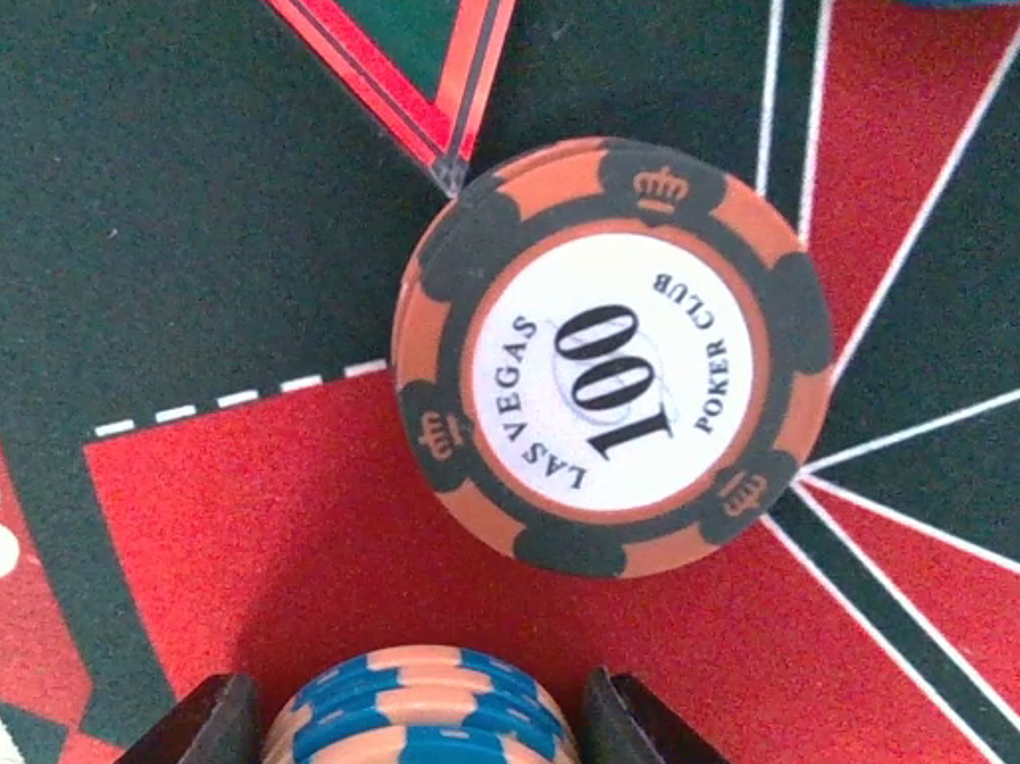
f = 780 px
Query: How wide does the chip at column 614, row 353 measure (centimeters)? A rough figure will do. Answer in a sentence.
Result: A gripper closing on the chip at column 614, row 353 needs an opening of about 4 cm.
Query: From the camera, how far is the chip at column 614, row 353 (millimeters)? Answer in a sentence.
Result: The z-distance from the camera to the chip at column 614, row 353 is 70 mm.
